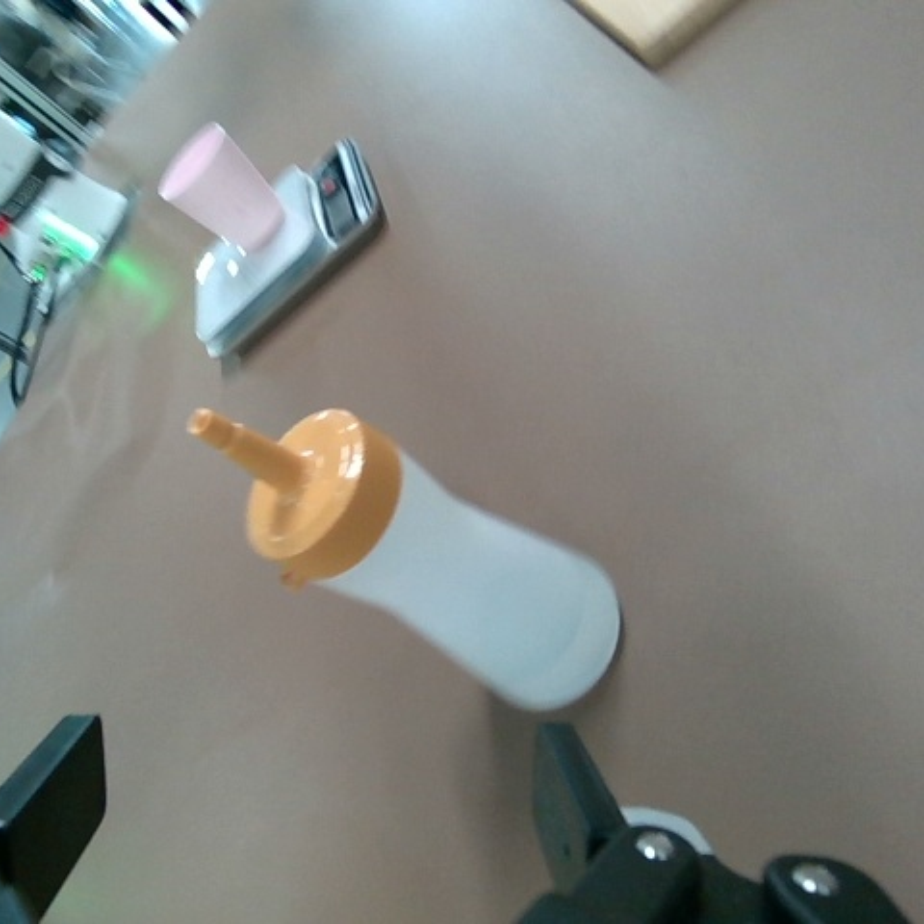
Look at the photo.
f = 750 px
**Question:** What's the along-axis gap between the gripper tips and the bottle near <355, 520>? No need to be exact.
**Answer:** That'd be 6 centimeters.

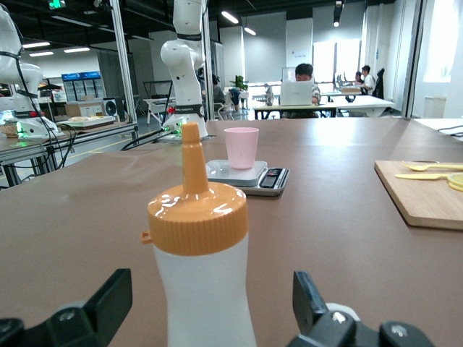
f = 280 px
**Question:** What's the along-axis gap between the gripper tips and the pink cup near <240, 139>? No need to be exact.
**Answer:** That'd be 43 centimeters.

